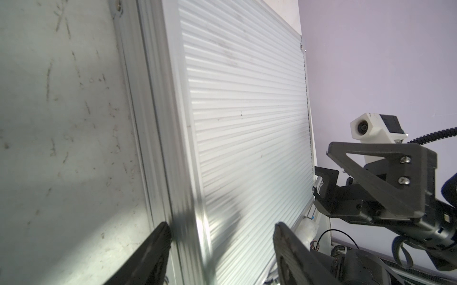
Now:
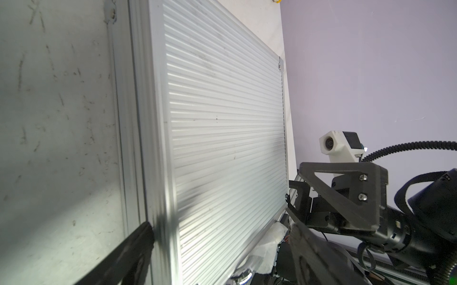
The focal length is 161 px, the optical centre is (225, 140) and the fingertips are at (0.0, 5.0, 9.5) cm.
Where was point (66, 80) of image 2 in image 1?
[91, 87]
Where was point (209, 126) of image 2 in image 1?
[233, 124]
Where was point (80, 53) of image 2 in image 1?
[105, 58]
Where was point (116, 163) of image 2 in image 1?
[139, 172]
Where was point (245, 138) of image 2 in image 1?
[270, 133]
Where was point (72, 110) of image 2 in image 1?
[98, 118]
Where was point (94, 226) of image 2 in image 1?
[122, 238]
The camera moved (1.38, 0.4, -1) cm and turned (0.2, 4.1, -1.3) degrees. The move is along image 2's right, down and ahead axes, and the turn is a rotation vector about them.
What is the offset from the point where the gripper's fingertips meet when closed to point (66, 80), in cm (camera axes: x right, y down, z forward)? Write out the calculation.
In image 1: (91, 87)
Lens distortion: small
Without the rotation = (91, 87) rotated by (-0.2, -4.1, 1.3) degrees = (72, 81)
Parallax in x = 72 - 66 = 6 px, too small to triangulate
Depth: about 10.4 cm
Right of the camera: about -10.4 cm
Down from the camera: about -3.7 cm
Offset = (right, down, depth) - fingertips = (-10.4, -3.7, 10.4) - (0.0, 5.0, 9.5) = (-10.4, -8.7, 0.9) cm
Would the fingertips close on that exact spot? no
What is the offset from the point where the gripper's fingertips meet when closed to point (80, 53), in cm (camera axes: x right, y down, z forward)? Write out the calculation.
In image 1: (105, 58)
Lens distortion: small
Without the rotation = (105, 58) rotated by (-0.2, -4.1, 1.3) degrees = (88, 51)
Parallax in x = 88 - 80 = 8 px, too small to triangulate
Depth: about 10.9 cm
Right of the camera: about -9.9 cm
Down from the camera: about -5.6 cm
Offset = (right, down, depth) - fingertips = (-9.9, -5.6, 10.9) - (0.0, 5.0, 9.5) = (-9.9, -10.6, 1.4) cm
Would the fingertips close on that exact spot? no
